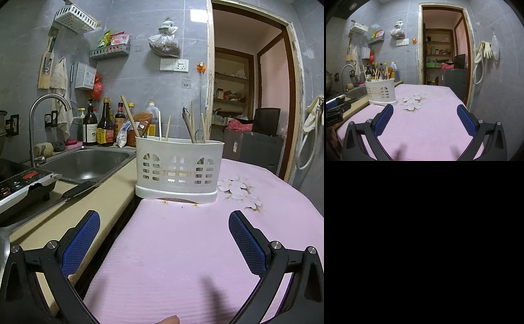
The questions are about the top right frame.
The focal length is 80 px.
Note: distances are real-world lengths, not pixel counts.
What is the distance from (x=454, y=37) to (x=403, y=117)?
7.493 feet

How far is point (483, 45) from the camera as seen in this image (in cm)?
61.3

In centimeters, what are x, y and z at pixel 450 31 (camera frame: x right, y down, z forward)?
(76.1, -150.6, 178.3)

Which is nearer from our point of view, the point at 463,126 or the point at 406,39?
the point at 463,126

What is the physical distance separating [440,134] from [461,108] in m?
0.132

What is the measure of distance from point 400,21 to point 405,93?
3.077ft

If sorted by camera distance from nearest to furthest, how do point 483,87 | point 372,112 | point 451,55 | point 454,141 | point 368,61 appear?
point 454,141
point 372,112
point 483,87
point 368,61
point 451,55

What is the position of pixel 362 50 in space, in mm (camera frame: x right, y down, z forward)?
(-815, -429, 691)

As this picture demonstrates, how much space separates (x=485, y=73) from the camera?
706 mm

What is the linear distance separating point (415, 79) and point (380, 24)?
1093mm

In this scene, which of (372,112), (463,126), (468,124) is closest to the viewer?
(468,124)

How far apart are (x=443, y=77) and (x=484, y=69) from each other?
0.738 metres

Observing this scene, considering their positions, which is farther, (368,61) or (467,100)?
(467,100)

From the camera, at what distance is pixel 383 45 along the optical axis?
874mm

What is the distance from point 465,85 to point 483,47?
2.643ft

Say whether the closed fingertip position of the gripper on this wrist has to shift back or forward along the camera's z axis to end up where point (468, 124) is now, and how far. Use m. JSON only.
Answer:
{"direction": "back", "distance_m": 0.060}

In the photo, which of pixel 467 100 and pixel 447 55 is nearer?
pixel 467 100

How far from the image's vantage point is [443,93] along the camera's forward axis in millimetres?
485

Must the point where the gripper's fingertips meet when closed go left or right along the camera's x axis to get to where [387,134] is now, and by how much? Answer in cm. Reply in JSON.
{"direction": "left", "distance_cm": 10.5}

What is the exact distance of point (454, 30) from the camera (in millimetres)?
1713

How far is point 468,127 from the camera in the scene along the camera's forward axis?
6.8 centimetres

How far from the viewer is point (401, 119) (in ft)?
0.775

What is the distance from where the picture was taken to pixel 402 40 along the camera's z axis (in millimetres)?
837

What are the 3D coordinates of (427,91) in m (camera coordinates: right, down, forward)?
(0.024, 0.064, 0.528)

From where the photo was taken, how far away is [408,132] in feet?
0.595

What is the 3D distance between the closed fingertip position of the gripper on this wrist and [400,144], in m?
0.129

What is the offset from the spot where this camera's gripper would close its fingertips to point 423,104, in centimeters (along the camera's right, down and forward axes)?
(-0.4, 7.0, 22.6)
